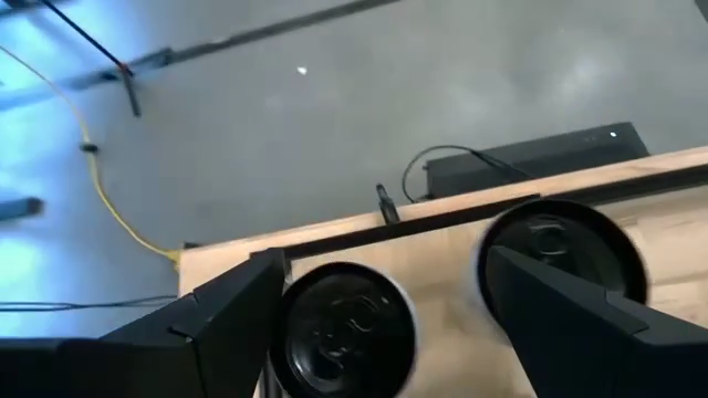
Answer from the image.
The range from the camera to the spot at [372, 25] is 164.7 centimetres.
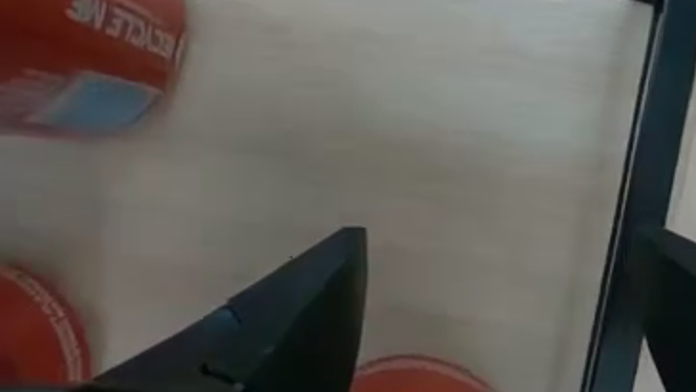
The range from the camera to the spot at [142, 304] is 19.7 centimetres.
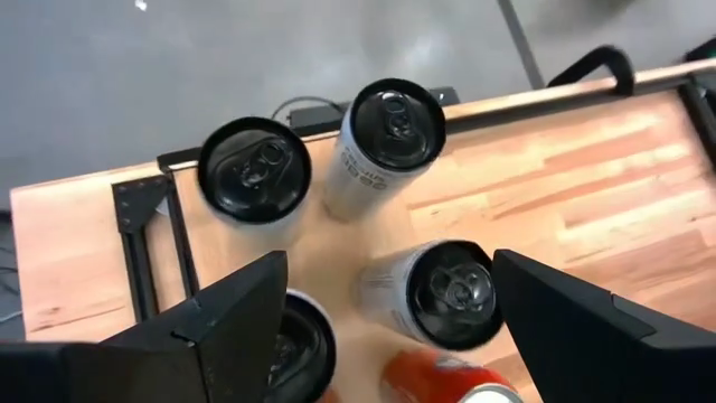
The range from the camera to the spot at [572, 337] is 7.3 centimetres.
